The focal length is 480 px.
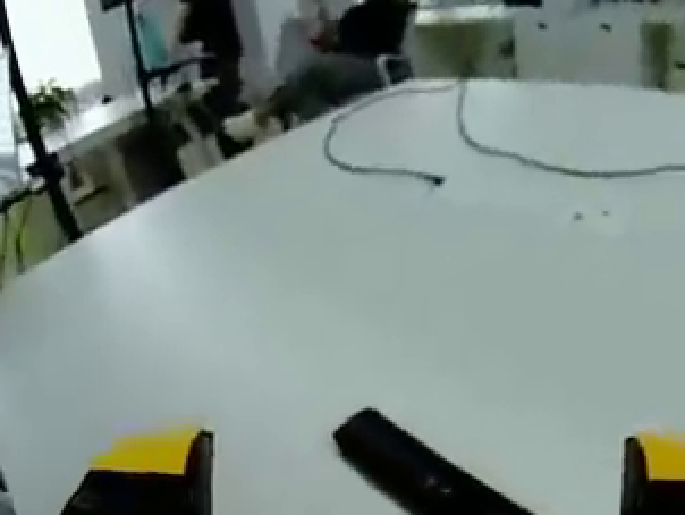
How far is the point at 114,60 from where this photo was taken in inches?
144.50

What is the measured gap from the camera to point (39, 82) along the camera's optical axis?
3255 mm

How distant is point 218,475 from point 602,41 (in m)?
2.615

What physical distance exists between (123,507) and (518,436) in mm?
267

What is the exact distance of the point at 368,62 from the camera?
223.3cm

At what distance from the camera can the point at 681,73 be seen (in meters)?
2.920

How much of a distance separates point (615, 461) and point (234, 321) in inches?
14.07

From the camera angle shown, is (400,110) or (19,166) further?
(400,110)

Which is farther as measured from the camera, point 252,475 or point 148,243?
point 148,243

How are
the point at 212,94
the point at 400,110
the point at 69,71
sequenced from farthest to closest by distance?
the point at 69,71, the point at 212,94, the point at 400,110

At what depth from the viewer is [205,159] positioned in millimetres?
2308

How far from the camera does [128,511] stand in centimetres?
7.3

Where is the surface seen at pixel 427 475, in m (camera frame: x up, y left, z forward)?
(-0.131, -0.046, 0.263)

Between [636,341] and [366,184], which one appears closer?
[636,341]

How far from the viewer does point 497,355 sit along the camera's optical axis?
34.9cm

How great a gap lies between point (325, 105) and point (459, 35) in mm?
1295

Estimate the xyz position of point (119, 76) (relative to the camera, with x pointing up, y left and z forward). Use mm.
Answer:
(1541, 2056, 3743)

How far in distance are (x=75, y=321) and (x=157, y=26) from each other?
151.7 centimetres

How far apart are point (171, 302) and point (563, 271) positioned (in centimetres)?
41.4

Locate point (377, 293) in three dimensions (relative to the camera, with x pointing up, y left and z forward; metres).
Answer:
(-0.035, -0.033, 0.455)

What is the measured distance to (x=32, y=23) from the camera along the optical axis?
304.5 cm

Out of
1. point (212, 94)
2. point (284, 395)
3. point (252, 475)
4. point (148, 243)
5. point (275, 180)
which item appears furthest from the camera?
point (212, 94)

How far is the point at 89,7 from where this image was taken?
132.41 inches
